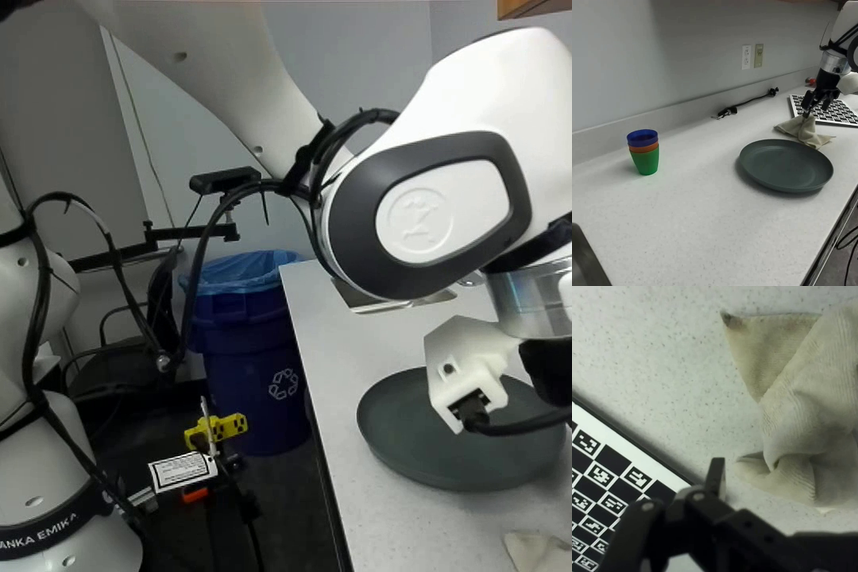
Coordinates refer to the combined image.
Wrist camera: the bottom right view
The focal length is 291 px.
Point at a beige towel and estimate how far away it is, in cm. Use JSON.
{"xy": [816, 401], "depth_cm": 20.1}
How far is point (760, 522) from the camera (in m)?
0.09
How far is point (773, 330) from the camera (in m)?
0.21
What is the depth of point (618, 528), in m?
0.10
